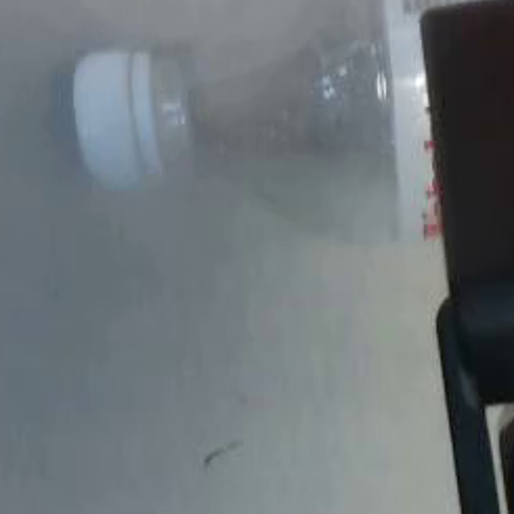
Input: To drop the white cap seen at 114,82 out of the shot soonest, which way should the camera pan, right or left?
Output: Right
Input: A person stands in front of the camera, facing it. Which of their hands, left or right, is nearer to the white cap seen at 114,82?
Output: Right
